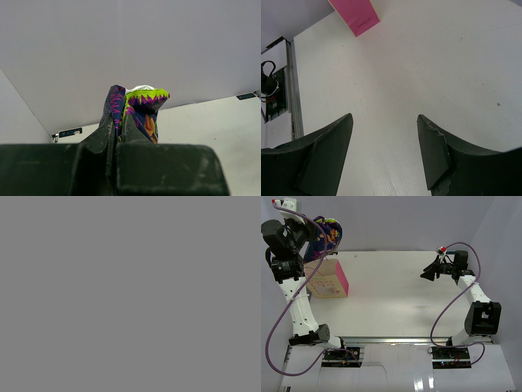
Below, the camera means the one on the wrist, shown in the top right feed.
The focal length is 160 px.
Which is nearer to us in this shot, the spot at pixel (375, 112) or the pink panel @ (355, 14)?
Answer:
spot at pixel (375, 112)
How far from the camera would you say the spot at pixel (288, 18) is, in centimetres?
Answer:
71.8
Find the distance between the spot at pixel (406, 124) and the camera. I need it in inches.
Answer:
15.1
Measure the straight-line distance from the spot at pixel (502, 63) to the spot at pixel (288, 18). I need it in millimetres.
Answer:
855
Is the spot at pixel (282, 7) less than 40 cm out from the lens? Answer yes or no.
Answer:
no
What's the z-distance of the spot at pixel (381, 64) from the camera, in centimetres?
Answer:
49.2
